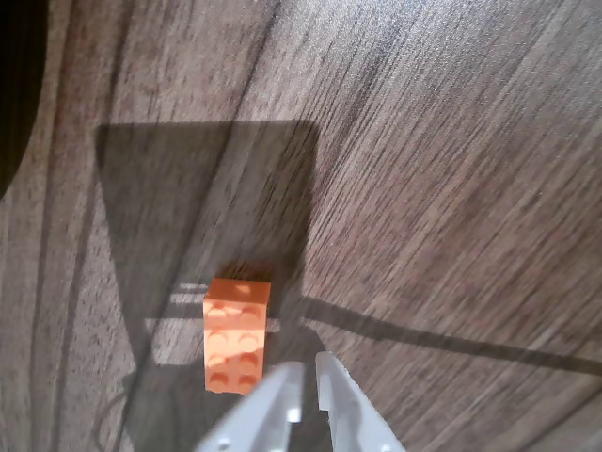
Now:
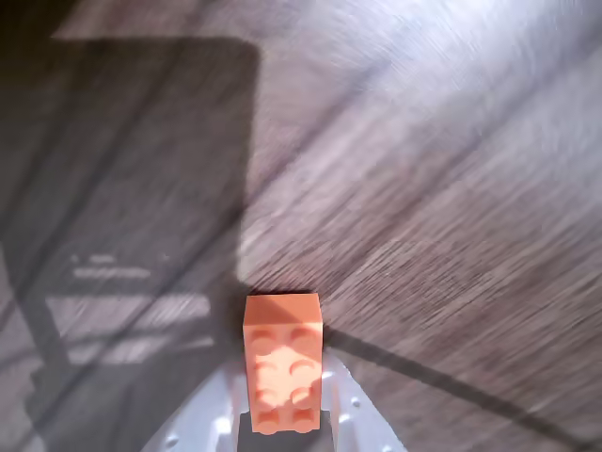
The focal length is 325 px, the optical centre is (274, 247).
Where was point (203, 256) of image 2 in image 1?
[180, 271]
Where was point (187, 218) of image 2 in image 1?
[157, 244]
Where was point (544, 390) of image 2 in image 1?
[543, 315]
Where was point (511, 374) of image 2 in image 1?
[497, 306]
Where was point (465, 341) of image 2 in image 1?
[433, 285]
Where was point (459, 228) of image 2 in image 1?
[378, 184]
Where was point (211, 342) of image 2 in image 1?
hidden
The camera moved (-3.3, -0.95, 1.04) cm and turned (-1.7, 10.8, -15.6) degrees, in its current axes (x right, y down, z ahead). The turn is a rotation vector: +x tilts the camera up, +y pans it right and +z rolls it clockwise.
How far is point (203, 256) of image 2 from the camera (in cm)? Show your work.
Same point in image 1: (180, 271)
Lens distortion: small
Corrected for the turn = (180, 271) rotated by (1.7, -10.8, 15.6) degrees = (108, 226)
Disparity in x = 108 - 203 = -95 px
Pixels from centre = 108 - 274 = -166 px
Depth = (focal length · move right - pixels from centre · move ahead) / disparity = (325 · (-3.3) - (-166) · 1.04) / (-95) = (-1072.5 - (-172.64)) / (-95) = -899.86 / (-95) = 9.5 cm
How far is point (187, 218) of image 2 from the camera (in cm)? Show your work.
Same point in image 1: (157, 244)
Lens distortion: small
Corrected for the turn = (157, 244) rotated by (1.7, -10.8, 15.6) degrees = (89, 191)
Disparity in x = 89 - 187 = -98 px
Pixels from centre = 89 - 274 = -185 px
Depth = (focal length · move right - pixels from centre · move ahead) / disparity = (325 · (-3.3) - (-185) · 1.04) / (-98) = (-1072.5 - (-192.4)) / (-98) = -880.1 / (-98) = 9.0 cm
